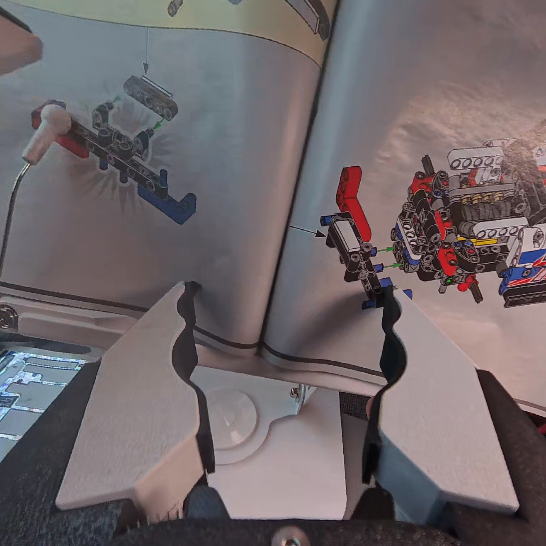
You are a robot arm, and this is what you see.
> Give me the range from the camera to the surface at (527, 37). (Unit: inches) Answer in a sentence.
From the viewpoint of this photo, the surface at (527, 37) is 5.2in away.
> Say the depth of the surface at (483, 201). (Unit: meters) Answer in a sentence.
The camera is separated from the surface at (483, 201) by 0.139m.
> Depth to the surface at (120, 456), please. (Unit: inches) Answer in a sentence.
From the viewpoint of this photo, the surface at (120, 456) is 2.5in away.
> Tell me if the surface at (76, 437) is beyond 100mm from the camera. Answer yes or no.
no
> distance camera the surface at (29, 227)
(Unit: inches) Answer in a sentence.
From the viewpoint of this photo, the surface at (29, 227) is 6.3in away.
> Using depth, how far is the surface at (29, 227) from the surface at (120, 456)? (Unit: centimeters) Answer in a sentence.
The distance from the surface at (29, 227) to the surface at (120, 456) is 13.7cm.
